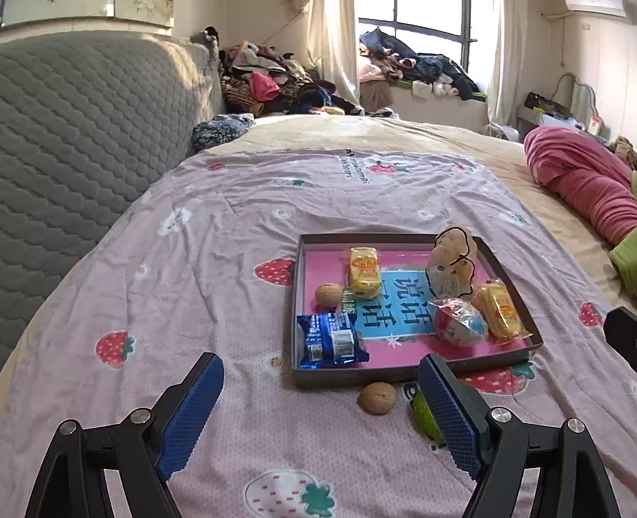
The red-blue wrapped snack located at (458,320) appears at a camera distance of 275 mm.
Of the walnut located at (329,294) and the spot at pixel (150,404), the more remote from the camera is the walnut located at (329,294).
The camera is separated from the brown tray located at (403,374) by 263 mm.
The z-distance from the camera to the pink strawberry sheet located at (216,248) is 450 mm.
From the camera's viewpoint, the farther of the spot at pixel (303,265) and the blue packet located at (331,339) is the spot at pixel (303,265).
